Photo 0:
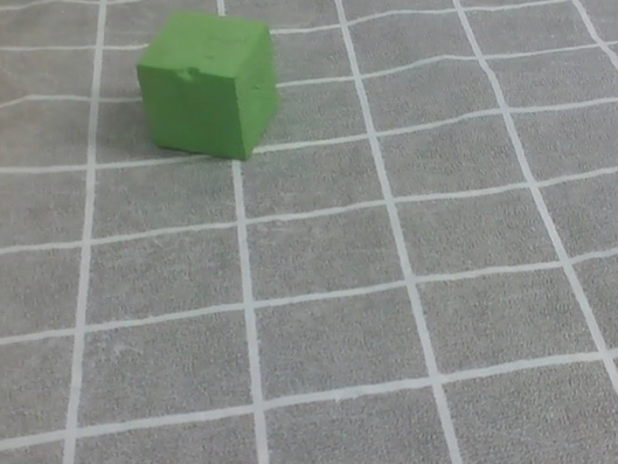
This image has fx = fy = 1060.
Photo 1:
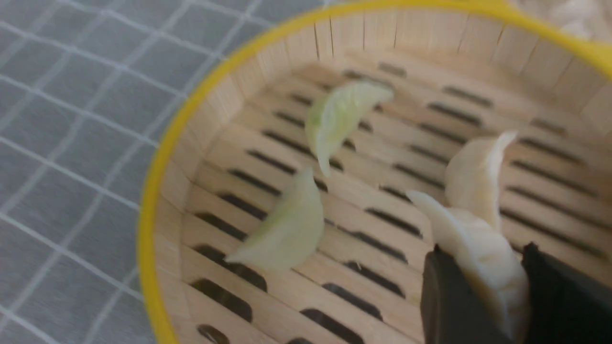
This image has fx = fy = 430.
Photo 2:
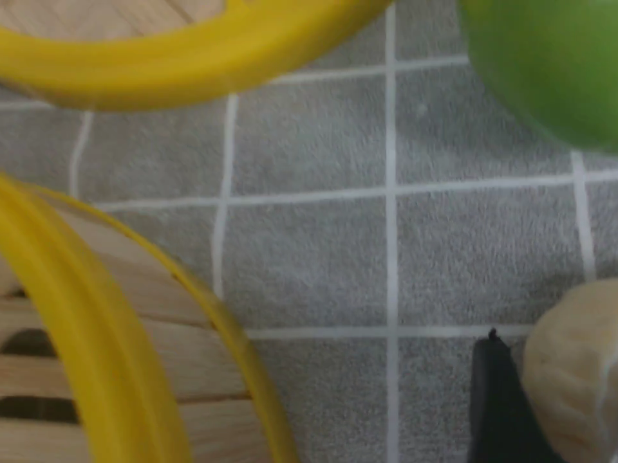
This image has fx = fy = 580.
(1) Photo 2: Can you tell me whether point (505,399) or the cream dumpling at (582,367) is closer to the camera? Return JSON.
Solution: {"result": "point (505,399)"}
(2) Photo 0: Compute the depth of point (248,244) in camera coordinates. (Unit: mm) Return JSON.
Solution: {"result_mm": 335}
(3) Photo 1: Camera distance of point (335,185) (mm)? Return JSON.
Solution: {"result_mm": 214}
